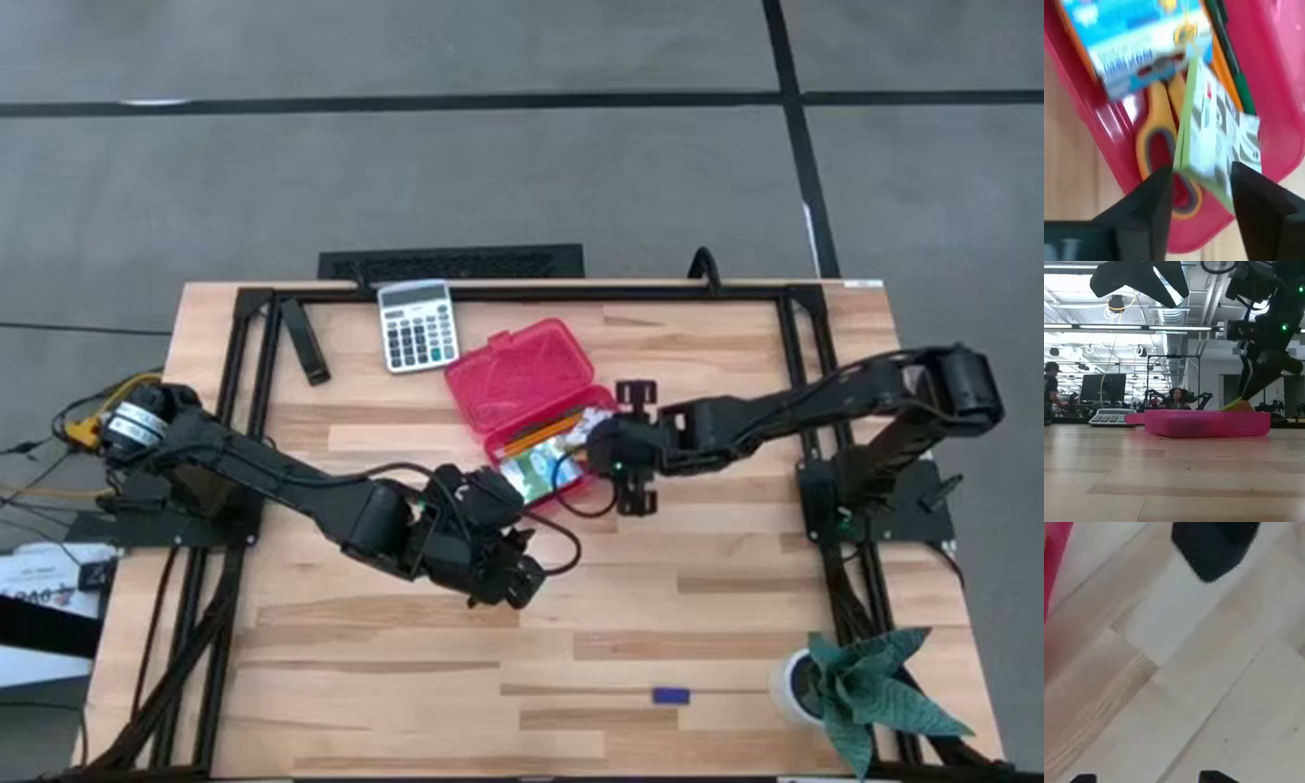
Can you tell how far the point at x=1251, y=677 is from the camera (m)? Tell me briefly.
The depth at the point at x=1251, y=677 is 0.35 m.
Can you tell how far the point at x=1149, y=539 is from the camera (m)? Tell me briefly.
The depth at the point at x=1149, y=539 is 0.38 m.
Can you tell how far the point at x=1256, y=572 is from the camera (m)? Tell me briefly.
The depth at the point at x=1256, y=572 is 0.40 m.
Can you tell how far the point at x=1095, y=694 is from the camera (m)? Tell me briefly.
The depth at the point at x=1095, y=694 is 0.31 m.
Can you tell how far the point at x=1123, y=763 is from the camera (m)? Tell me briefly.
The depth at the point at x=1123, y=763 is 0.29 m.
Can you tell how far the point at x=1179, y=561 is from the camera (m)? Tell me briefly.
The depth at the point at x=1179, y=561 is 0.38 m.
